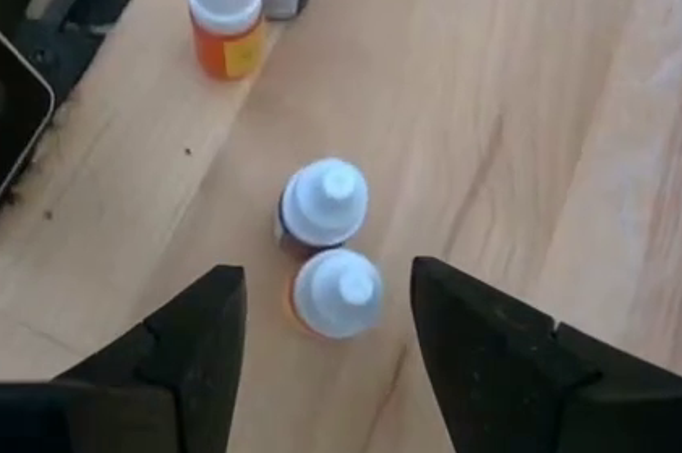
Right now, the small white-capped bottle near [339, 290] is 1.5 cm from the gripper tips.
